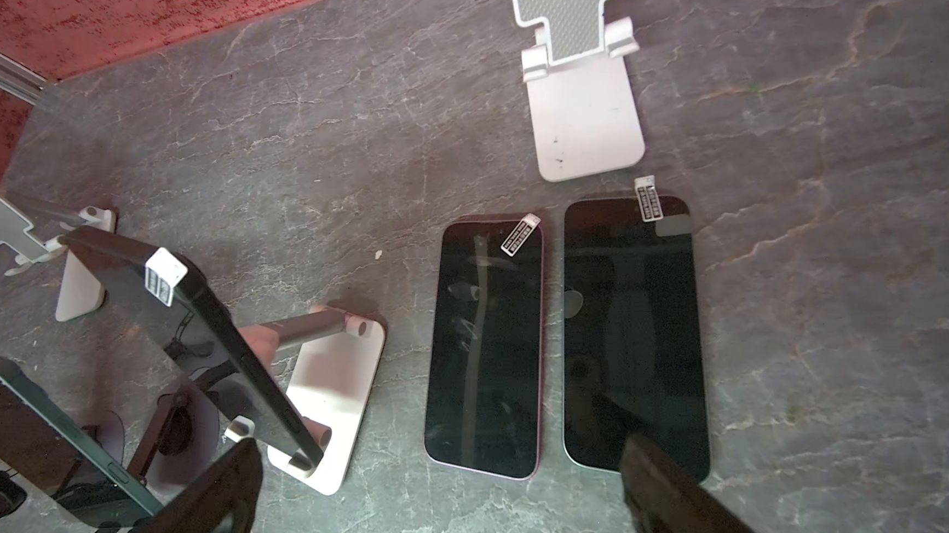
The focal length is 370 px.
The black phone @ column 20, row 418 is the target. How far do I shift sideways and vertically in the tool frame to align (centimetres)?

Left by 23.4 cm, then down by 8.2 cm.

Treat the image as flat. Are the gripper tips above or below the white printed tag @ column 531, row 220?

Below.

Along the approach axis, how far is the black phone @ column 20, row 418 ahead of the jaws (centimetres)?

8.2 cm.

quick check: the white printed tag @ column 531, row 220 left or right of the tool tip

Right.

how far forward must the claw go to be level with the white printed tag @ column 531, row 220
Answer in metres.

0.168 m.

